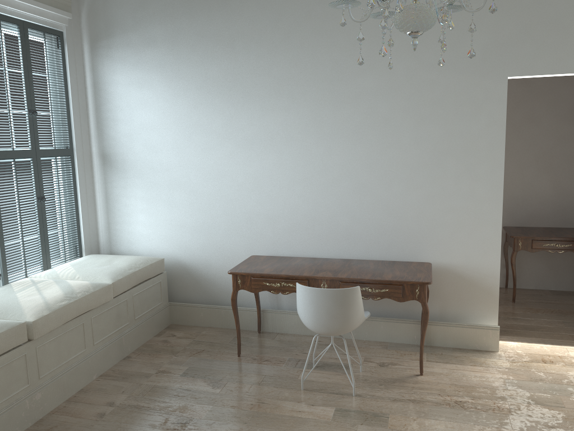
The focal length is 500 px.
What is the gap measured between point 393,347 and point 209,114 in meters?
2.39

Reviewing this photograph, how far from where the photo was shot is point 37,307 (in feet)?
9.88

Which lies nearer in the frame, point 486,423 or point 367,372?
point 486,423

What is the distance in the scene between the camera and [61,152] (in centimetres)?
415

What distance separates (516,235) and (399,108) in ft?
6.26

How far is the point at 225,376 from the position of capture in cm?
343

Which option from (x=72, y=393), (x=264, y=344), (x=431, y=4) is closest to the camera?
(x=431, y=4)

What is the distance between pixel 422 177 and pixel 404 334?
4.03 feet

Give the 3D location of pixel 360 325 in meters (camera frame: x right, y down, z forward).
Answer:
(0.59, 0.88, 3.97)

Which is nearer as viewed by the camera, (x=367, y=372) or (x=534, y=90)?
(x=367, y=372)

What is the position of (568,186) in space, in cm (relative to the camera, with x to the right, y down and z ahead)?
(281, -29, 496)

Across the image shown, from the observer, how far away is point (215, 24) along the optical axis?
4024 millimetres

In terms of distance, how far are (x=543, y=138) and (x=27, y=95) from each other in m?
4.69

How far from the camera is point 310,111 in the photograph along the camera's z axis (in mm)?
3920

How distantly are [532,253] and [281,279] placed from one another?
10.0 feet

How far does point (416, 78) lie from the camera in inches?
145

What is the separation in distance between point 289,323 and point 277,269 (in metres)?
0.70

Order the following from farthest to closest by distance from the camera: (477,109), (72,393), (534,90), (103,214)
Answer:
(534,90)
(103,214)
(477,109)
(72,393)

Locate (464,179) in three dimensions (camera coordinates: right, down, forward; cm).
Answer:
(132, -27, 368)

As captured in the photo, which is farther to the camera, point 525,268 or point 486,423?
point 525,268

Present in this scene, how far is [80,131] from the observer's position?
14.5 feet

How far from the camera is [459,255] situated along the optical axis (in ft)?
12.4

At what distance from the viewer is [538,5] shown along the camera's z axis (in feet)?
11.1
